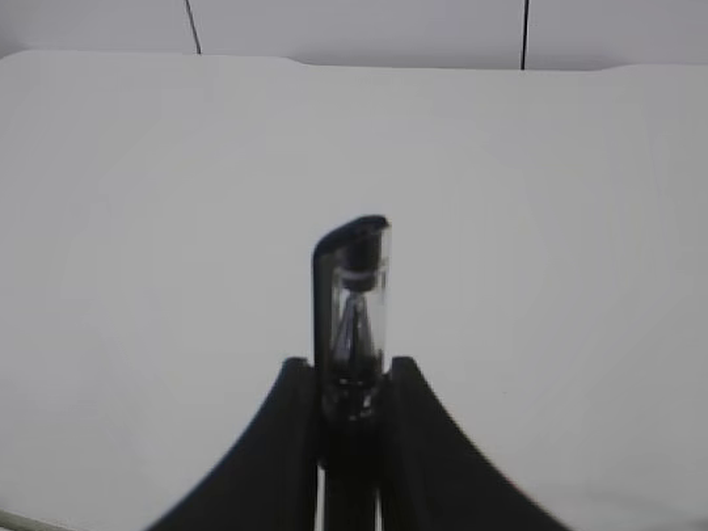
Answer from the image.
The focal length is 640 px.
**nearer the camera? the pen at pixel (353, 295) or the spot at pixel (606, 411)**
The pen at pixel (353, 295).

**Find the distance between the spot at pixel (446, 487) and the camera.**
About 7.7 centimeters.

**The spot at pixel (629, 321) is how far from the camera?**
About 37.2 centimeters.

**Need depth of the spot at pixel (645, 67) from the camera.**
About 63.6 centimeters.

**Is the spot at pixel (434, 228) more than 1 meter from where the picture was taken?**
No.

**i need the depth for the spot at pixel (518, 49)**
About 66.4 centimeters.

